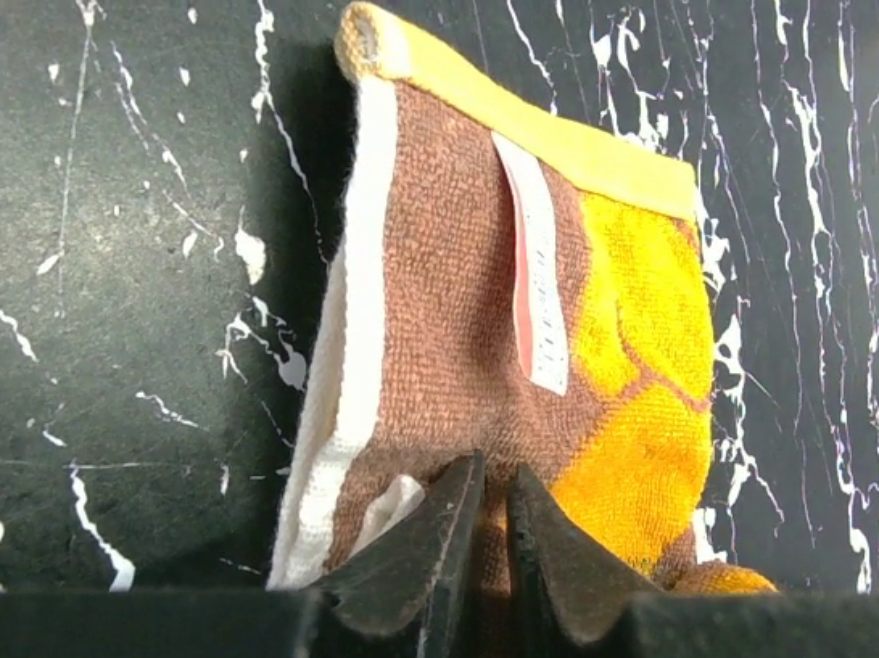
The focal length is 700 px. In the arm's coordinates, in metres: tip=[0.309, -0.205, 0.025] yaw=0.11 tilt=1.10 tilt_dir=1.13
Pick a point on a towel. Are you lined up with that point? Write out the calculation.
Towel: pixel (515, 341)
Going straight down, the gripper lands at: (491, 480)
Gap right in the image ≈ 0.002 m
Gap up in the image ≈ 0.030 m
Image right, in the arm's axes = (cos(yaw), sin(yaw)) = (cos(0.11), sin(0.11)) = (0.994, 0.110)
Image up, in the arm's axes = (-sin(yaw), cos(yaw)) = (-0.110, 0.994)
Move = gap right × image right + gap up × image up = 0.002 × (0.994, 0.110) + 0.030 × (-0.110, 0.994) = (-0.001, 0.030) m
Target = tip + move = (0.309, -0.205) + (-0.001, 0.030) = (0.308, -0.175) m
Distance to move = √((-0.001)² + 0.030²) = 0.030 m
Lined up (within 0.02 m)? 0.030 ≥ 0.02, so no
